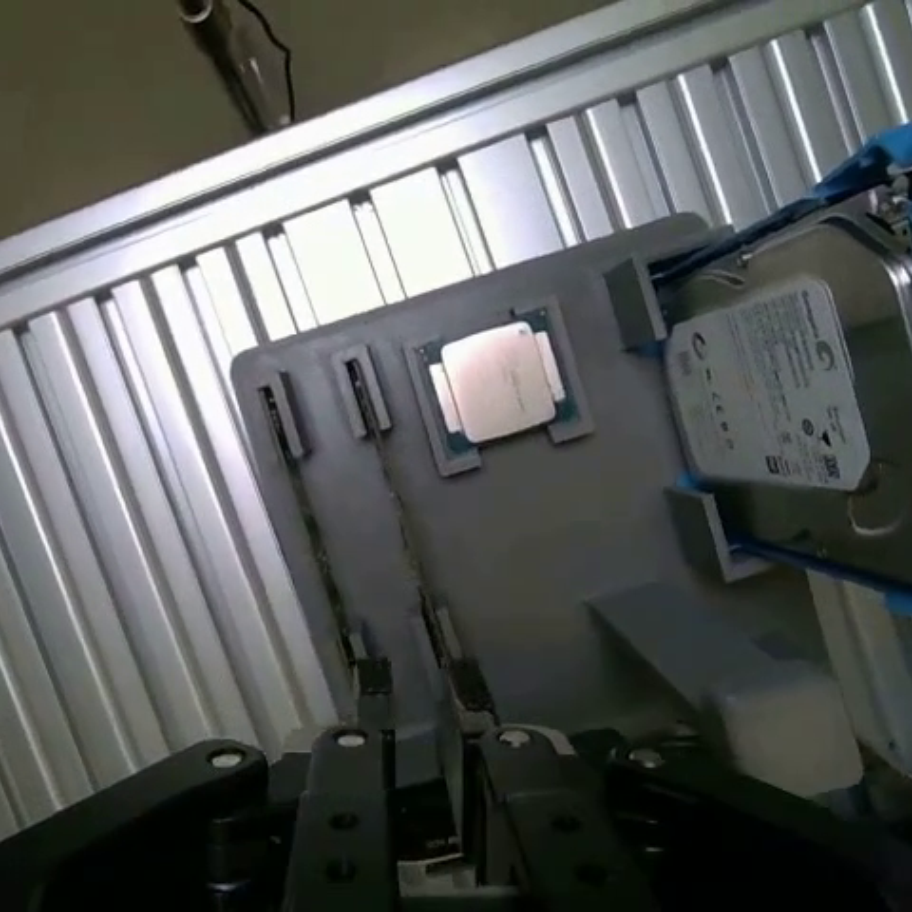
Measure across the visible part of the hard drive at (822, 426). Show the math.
Actual size ~ 9.9 cm
Opposite edges: (767, 237), (867, 576)
Apparent size = sqrt((867 - 767)**2 + (576 - 237)**2) = 353 px
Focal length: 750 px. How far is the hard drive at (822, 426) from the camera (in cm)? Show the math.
Depth = focal length * actual size / apparent size = 750 * 9.9 / 353 = 21.0 cm
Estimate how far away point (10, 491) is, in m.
0.336
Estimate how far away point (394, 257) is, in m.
0.320
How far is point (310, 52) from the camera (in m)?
1.128
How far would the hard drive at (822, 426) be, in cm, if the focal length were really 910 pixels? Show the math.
Depth = focal length * actual size / apparent size = 910 * 9.9 / 353 = 25.5 cm
